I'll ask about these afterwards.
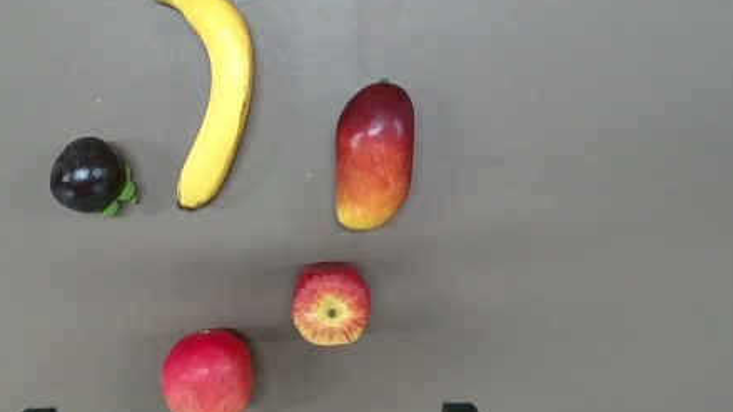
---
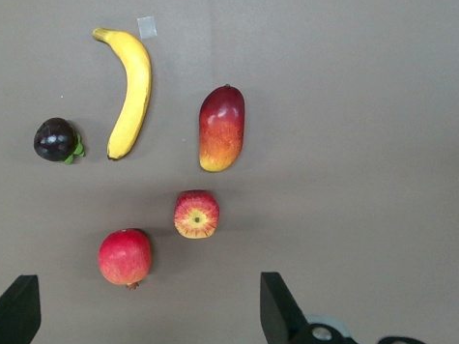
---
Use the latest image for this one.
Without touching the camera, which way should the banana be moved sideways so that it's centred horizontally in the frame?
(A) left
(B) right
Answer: B
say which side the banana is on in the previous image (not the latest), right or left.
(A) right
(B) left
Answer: B
